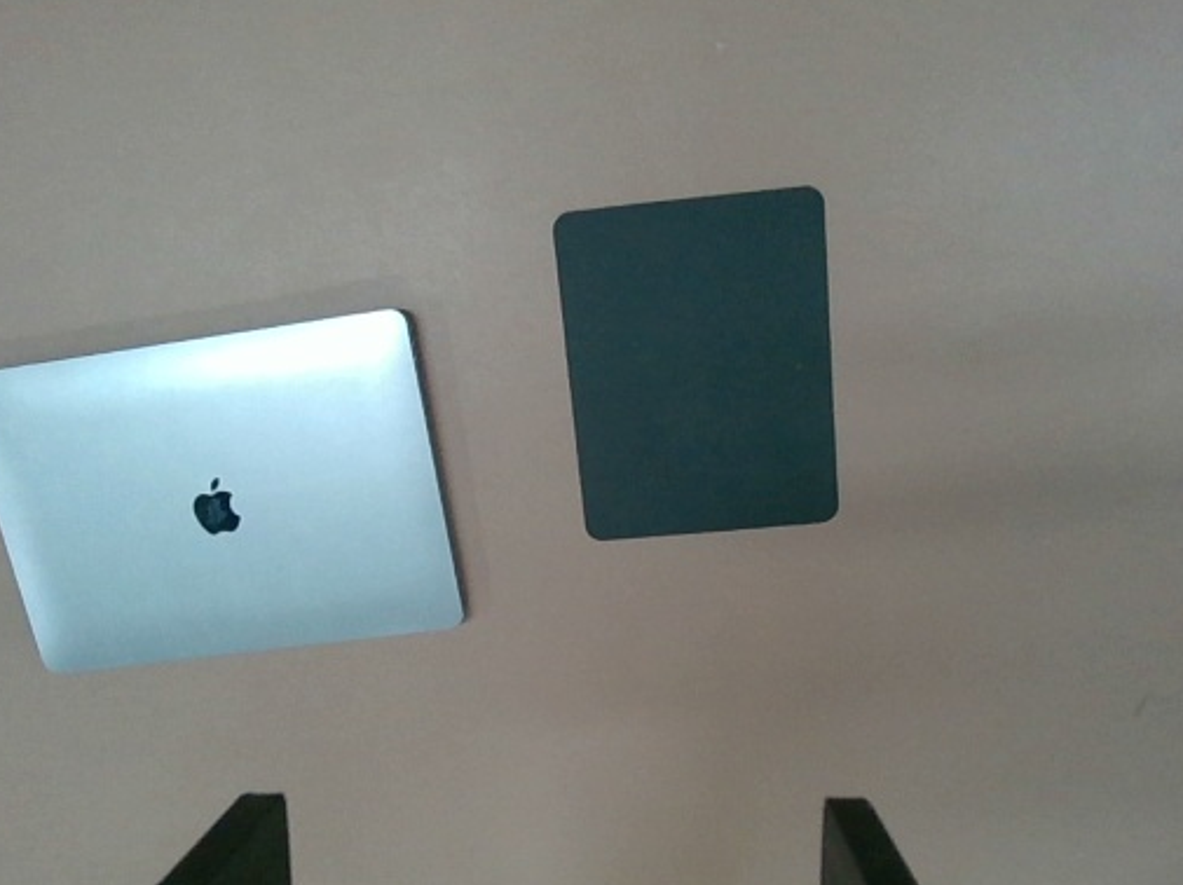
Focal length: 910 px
(1) How wide is the laptop from the gripper's point of view?
Solution: 8.4 inches
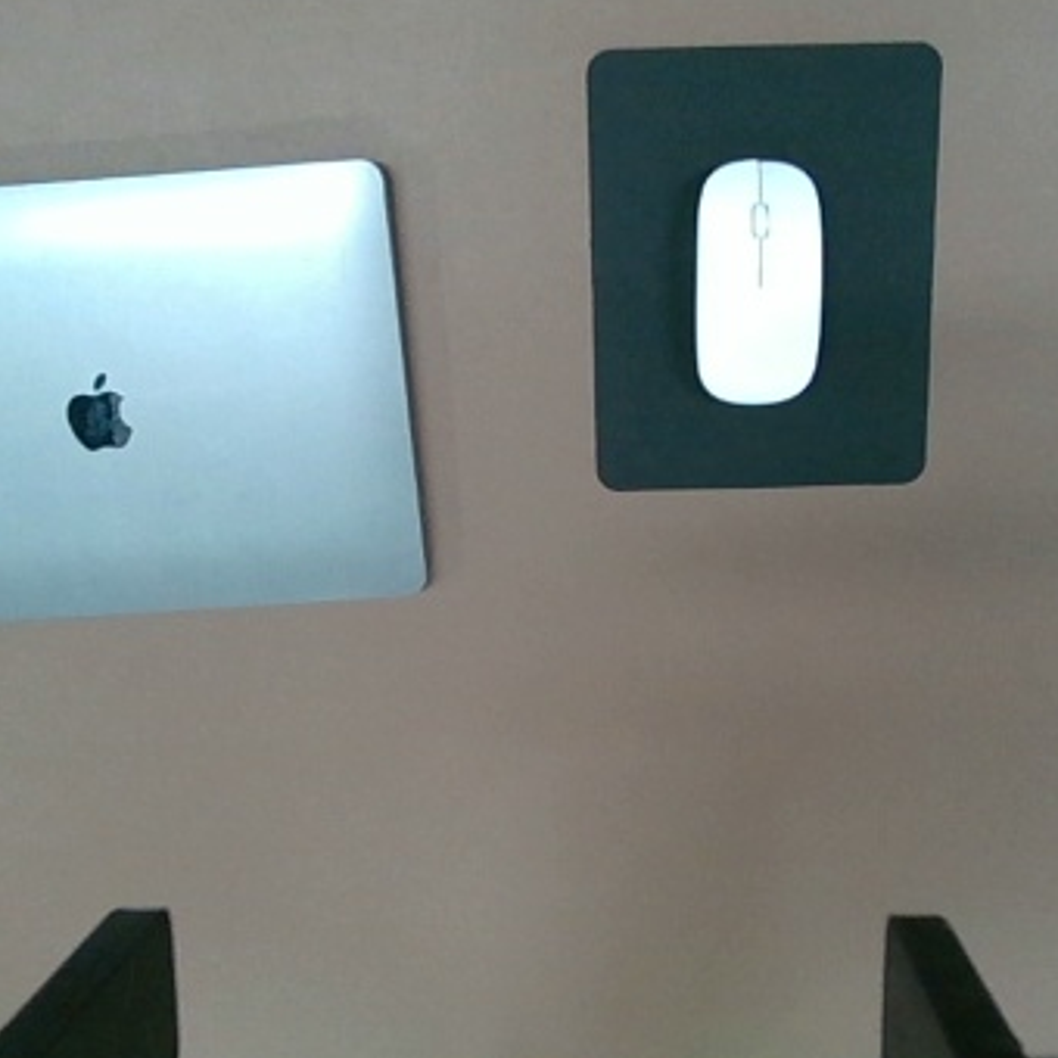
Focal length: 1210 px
(2) How wide is the white mouse from the gripper's point of view?
Solution: 2.2 inches
